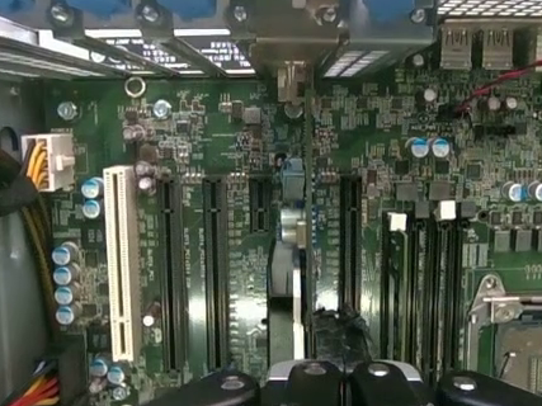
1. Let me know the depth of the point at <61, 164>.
roughly 21.0 cm
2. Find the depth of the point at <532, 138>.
roughly 22.0 cm
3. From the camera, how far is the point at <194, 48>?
roughly 13.9 cm
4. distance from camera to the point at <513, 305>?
roughly 23.0 cm
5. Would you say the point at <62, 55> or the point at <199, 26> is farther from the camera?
the point at <62, 55>
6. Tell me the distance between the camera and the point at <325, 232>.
roughly 22.9 cm
